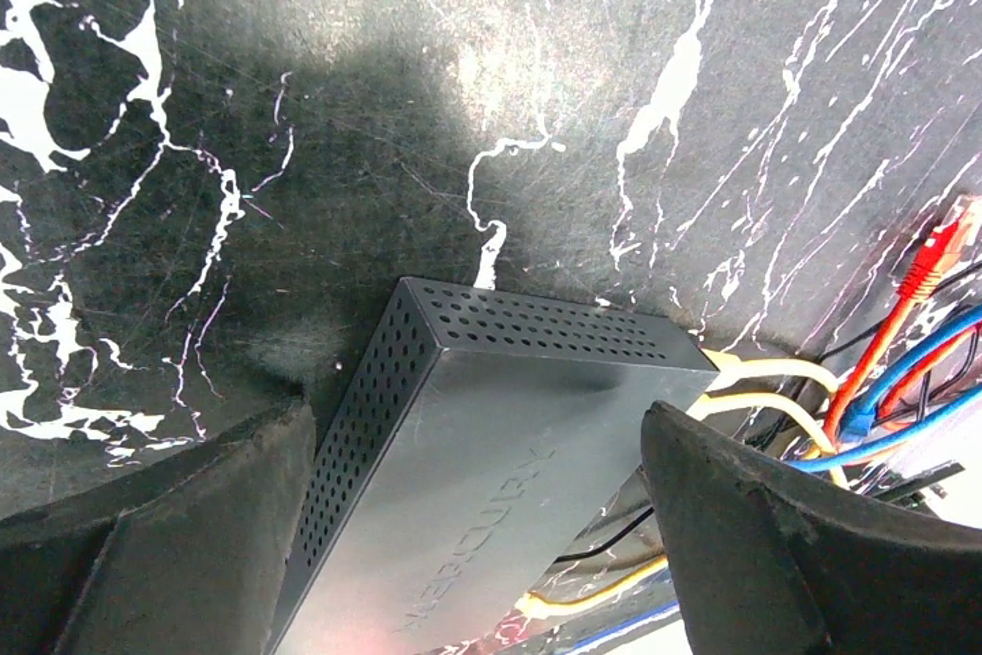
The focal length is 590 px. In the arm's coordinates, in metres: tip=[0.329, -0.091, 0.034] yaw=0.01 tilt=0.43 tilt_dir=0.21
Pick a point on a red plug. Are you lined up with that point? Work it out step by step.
Red plug: pixel (955, 235)
Where the gripper would land: (475, 403)
Offset right in the image ≈ 0.203 m
Offset up in the image ≈ -0.013 m, ignoring height (the point only appears above the landing spot because of the viewpoint)
Image right, in the arm's axes = (cos(yaw), sin(yaw)) = (cos(0.01), sin(0.01)) = (1.000, 0.010)
Image up, in the arm's axes = (-sin(yaw), cos(yaw)) = (-0.010, 1.000)
Move = offset right · image right + offset up · image up = 0.203 · (1.000, 0.010) + (-0.013) · (-0.010, 1.000) = (0.203, -0.011) m
New position = tip + move = (0.329, -0.091) + (0.203, -0.011) = (0.532, -0.102) m
Length of the move = √(0.203² + (-0.011)²) = 0.203 m
Lined up (within 0.02 m)? 0.203 ≥ 0.02, so no
